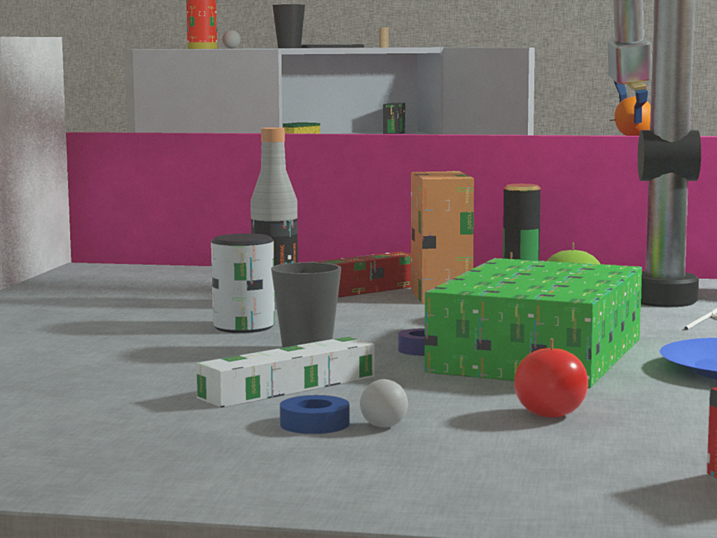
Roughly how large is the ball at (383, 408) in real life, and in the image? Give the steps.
True size ~ 4.2 cm
Opposite edges: (383, 380), (383, 427)
Apparent size = 427 - 380 = 47 px
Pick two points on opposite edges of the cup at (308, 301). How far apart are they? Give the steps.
True size ~ 6.6 cm
Opposite edges: (277, 306), (337, 298)
Apparent size = sqrt((337 - 277)**2 + (306 - 298)**2) = 61 px
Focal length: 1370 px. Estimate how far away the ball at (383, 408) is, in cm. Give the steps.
Distance = focal length * true size / apparent size = 1370 * 4.2 / 47 = 122.4 cm
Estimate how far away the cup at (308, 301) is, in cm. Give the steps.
Distance = focal length * true size / apparent size = 1370 * 6.6 / 61 = 148.2 cm
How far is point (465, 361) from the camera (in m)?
1.40
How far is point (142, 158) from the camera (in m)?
2.15
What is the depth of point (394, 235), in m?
2.10
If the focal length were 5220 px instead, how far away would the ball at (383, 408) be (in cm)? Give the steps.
Distance = focal length * true size / apparent size = 5220 * 4.2 / 47 = 466.5 cm
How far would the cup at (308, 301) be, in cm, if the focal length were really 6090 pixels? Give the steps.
Distance = focal length * true size / apparent size = 6090 * 6.6 / 61 = 658.9 cm
